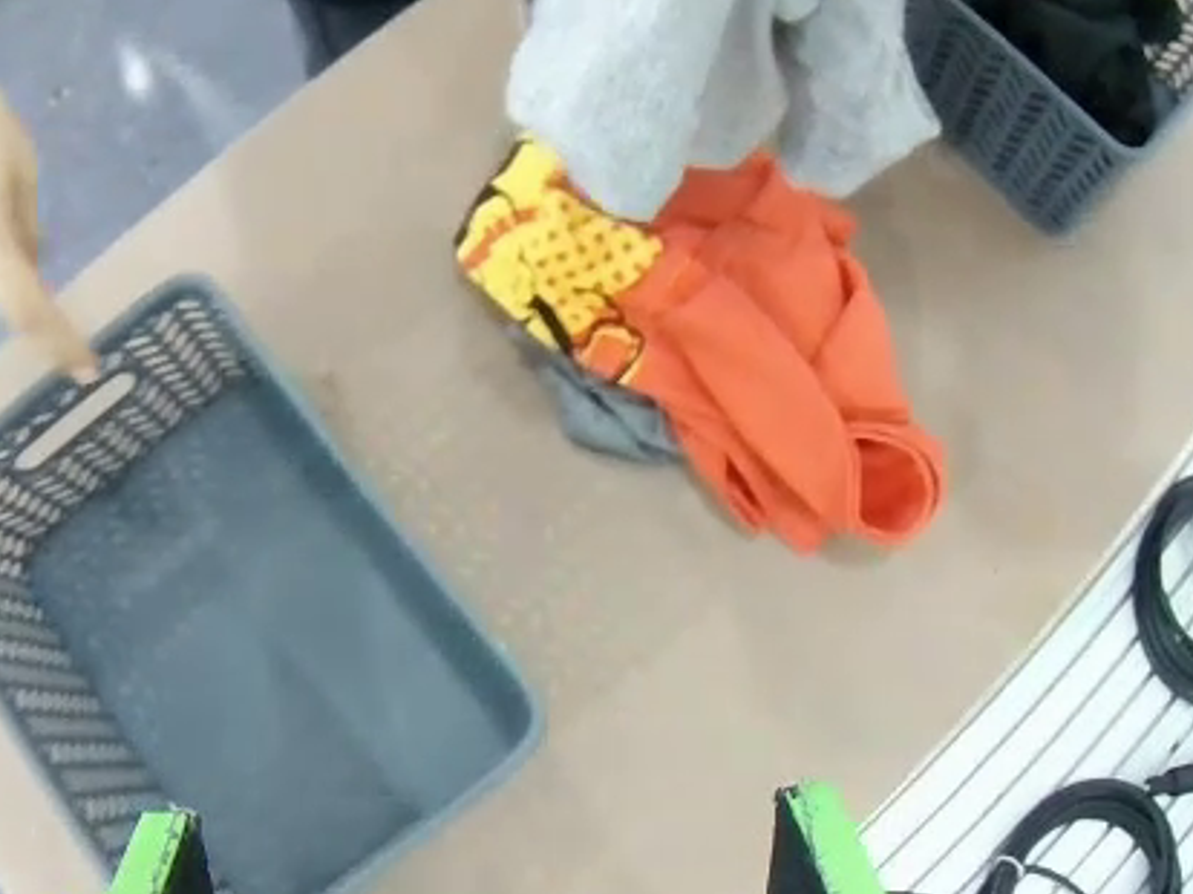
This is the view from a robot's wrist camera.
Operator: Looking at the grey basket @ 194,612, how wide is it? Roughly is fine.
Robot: 13 in
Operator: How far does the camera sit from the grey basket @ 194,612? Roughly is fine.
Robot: 24 in
